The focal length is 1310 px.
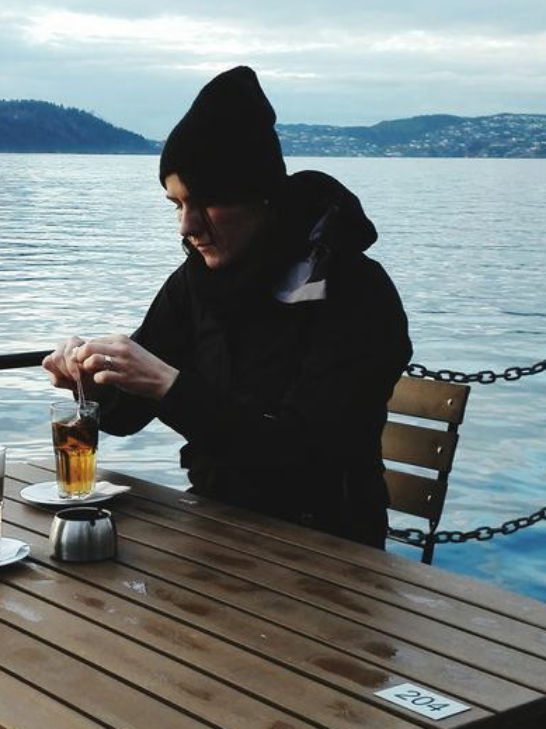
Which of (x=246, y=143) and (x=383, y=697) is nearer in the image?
(x=383, y=697)

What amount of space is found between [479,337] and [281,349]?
810 inches

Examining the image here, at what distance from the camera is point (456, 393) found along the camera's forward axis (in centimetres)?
333

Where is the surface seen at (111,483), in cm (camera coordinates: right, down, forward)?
(-35, 26, 282)

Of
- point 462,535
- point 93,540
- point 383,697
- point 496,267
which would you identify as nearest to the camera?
point 383,697

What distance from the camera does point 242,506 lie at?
2.74 m

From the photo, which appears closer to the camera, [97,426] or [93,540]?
[93,540]

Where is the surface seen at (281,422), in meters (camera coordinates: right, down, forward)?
(0.01, 0.11, 2.55)

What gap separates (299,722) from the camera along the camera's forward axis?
62.2 inches

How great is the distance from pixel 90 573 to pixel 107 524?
11 centimetres

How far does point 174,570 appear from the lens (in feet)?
7.19

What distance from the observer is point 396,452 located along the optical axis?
338cm

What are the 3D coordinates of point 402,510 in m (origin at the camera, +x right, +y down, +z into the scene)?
(0.32, 0.37, 3.36)

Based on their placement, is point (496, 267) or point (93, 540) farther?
point (496, 267)

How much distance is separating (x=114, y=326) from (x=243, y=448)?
21516 mm

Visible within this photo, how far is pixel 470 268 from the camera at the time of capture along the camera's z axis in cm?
3612

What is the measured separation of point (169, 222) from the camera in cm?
5891

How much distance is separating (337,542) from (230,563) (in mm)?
255

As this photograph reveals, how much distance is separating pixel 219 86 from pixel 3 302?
24.7 metres

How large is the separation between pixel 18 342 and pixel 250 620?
20.6 m

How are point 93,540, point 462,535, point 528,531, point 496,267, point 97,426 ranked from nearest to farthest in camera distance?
point 93,540 → point 97,426 → point 462,535 → point 528,531 → point 496,267

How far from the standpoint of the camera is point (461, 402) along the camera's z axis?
129 inches

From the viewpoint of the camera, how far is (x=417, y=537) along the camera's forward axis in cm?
368
